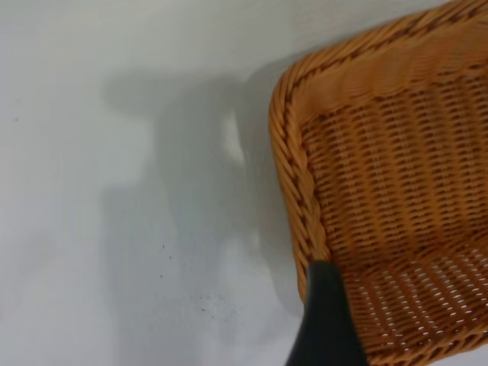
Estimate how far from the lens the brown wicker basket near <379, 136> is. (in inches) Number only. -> 14.2
